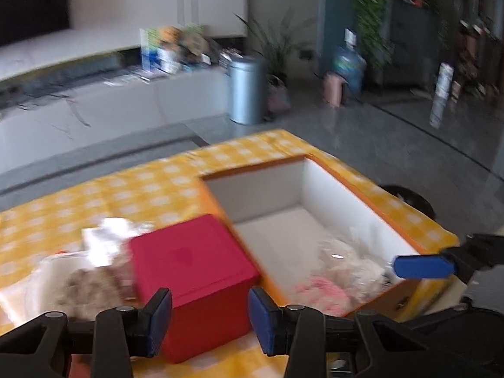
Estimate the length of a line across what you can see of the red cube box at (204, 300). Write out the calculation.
Actual size ~ 15.3 cm
Edges: (175, 225), (222, 344)
Apparent size = sqrt((222 - 175)**2 + (344 - 225)**2) = 128 px
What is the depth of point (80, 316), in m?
0.341
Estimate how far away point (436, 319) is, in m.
0.125
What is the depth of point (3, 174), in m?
1.574
